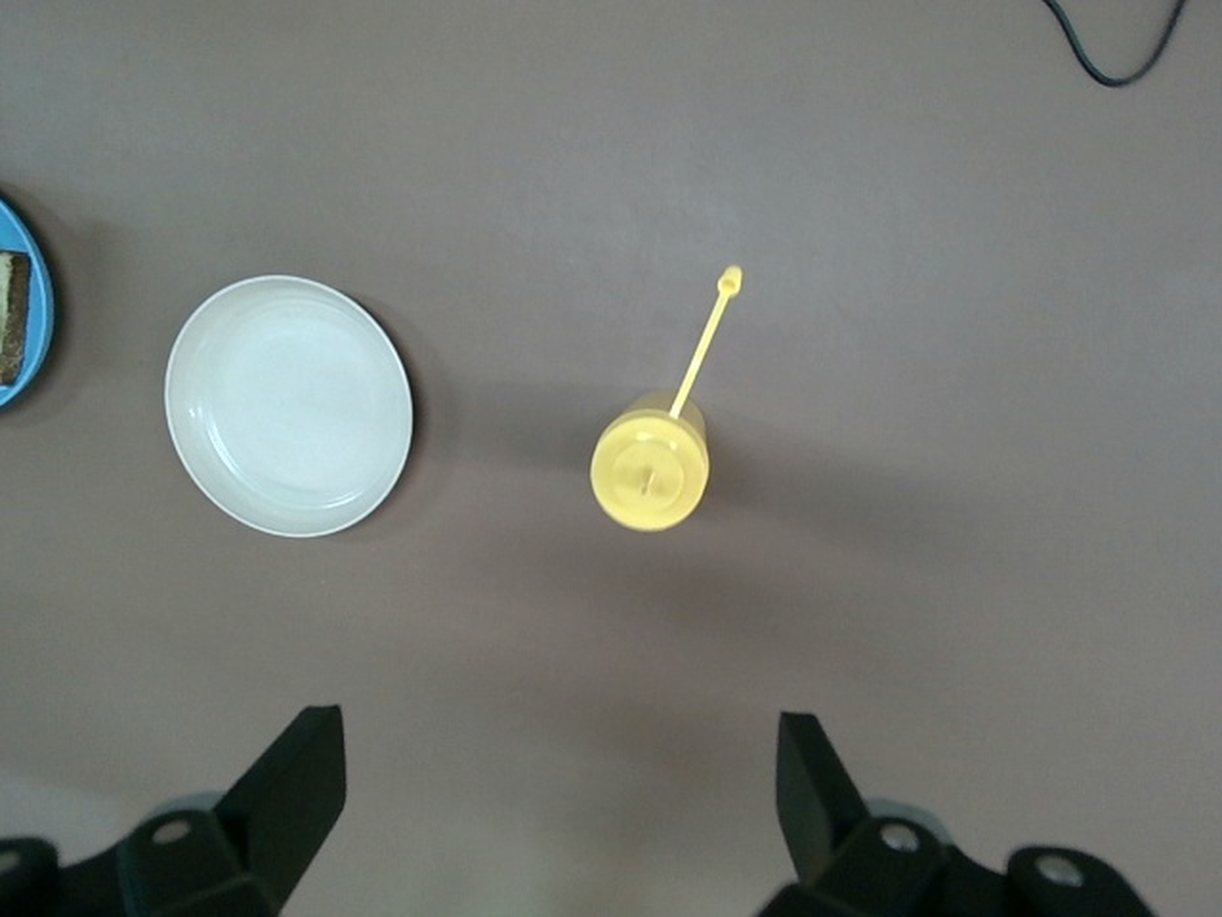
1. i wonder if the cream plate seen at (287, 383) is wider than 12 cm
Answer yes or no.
Yes.
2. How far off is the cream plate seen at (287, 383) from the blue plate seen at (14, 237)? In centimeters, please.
24.2
